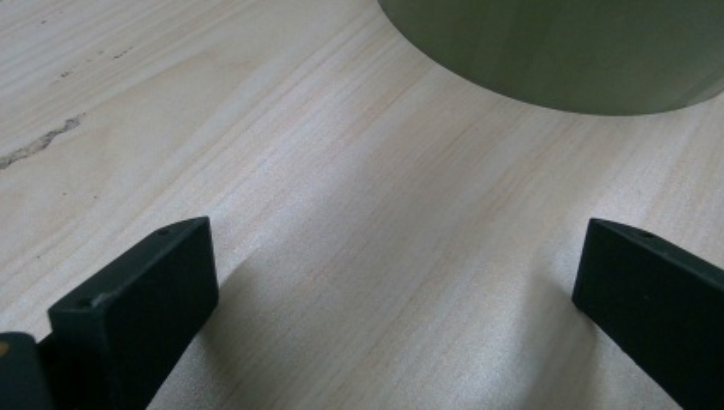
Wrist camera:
Checking: how far is the surface at x=559, y=122 from the surface at x=350, y=46?
7.8 cm
Determine whether the surface at x=79, y=125 is positioned farther from the camera than the surface at x=697, y=298. True or false?
true
Give me the depth of the surface at x=694, y=69.
10.6 cm
For this image, determine the depth of the surface at x=535, y=38.
10.5 cm
